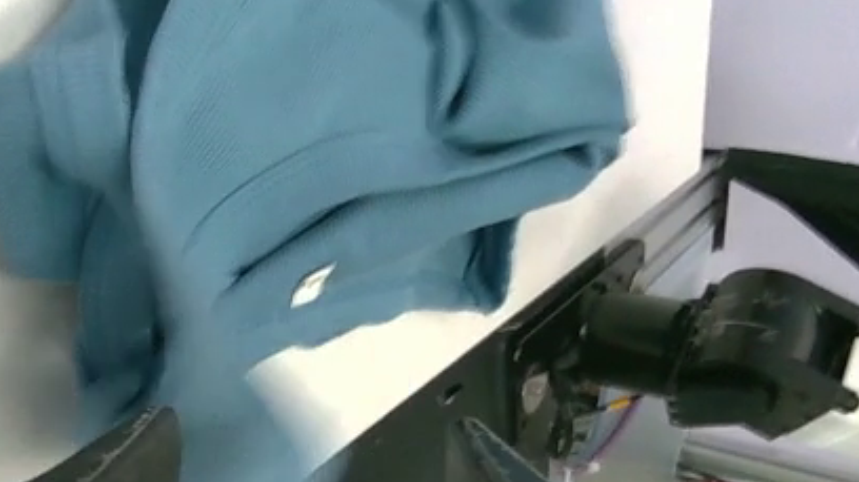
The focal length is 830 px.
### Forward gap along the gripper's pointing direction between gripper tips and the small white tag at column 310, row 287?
I'd say 10.0 cm.

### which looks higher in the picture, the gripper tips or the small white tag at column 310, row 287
In the picture, the small white tag at column 310, row 287 appears higher than the gripper tips.

